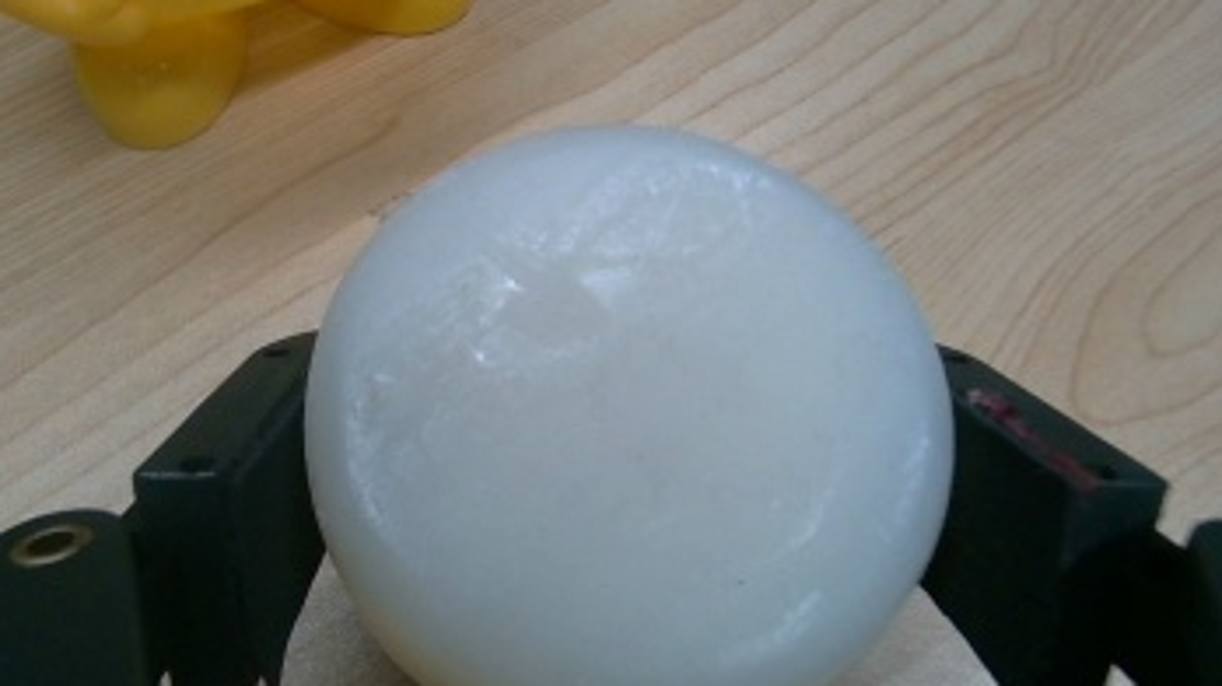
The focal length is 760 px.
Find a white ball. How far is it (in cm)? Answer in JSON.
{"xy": [628, 414], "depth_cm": 7.0}
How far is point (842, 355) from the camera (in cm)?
7.2
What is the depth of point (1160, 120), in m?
0.163
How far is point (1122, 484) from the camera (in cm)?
6.5
